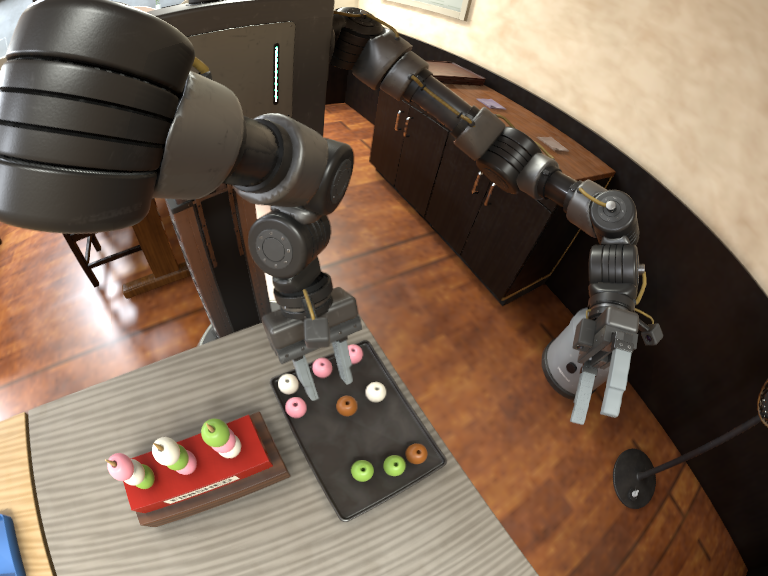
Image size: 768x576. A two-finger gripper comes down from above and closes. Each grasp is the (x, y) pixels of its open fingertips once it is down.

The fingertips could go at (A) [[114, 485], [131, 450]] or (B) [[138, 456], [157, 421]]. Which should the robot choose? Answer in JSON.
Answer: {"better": "A", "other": "misses"}

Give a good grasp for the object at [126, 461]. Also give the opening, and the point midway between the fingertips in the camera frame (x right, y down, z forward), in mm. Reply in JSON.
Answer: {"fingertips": [[117, 488], [130, 447]], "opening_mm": 53, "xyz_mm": [-292, 202, 277]}

